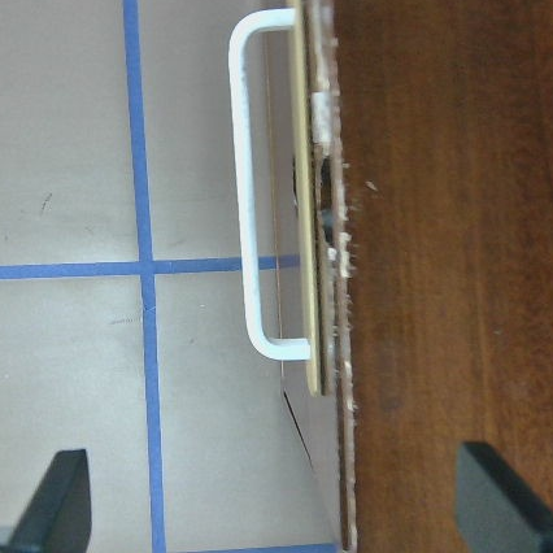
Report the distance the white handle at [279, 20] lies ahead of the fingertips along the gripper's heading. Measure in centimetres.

Estimated 12.1 cm.

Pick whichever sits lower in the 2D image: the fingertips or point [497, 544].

In the 2D image, point [497, 544] appears lower than the fingertips.

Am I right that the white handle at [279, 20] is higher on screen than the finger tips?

Yes.

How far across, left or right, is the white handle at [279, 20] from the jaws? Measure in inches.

From here, 0.5 in right.

